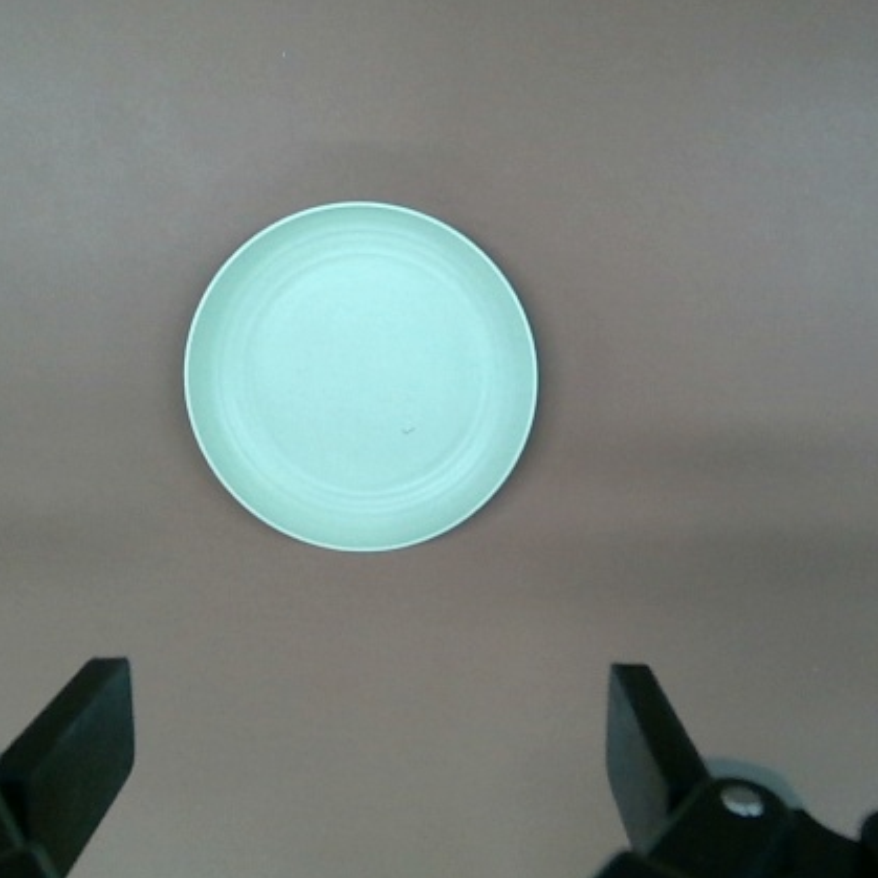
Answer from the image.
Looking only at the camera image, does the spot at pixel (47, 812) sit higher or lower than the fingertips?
lower
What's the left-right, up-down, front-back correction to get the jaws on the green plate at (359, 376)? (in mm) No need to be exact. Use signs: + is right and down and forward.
-33, -23, 380
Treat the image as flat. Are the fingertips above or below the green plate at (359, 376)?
below
